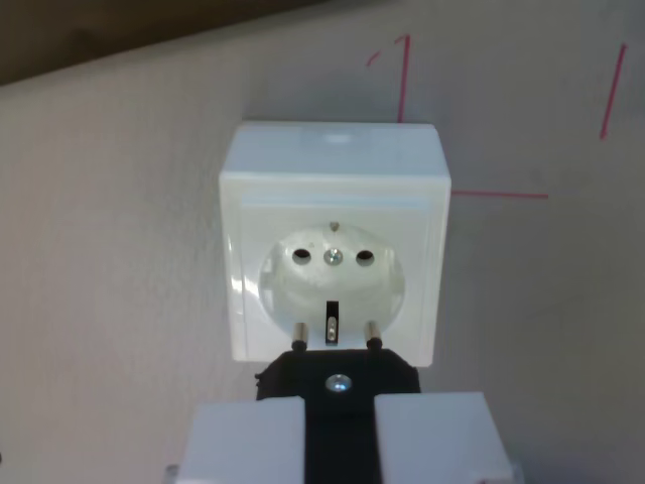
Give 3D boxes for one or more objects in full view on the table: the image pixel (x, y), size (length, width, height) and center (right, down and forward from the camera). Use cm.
1. white power socket: [335, 229], [6.0, 5.8, 5.0], [0.4, -0.3, 18.5] cm

